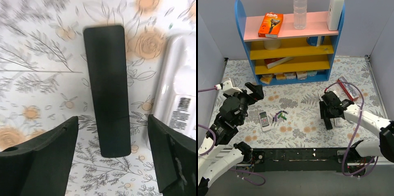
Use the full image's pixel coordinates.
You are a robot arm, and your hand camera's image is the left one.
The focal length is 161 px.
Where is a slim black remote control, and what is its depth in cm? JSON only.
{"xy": [107, 90], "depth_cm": 17.3}
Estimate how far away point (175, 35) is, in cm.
15.6
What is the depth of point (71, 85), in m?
0.176
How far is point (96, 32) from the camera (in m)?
0.152
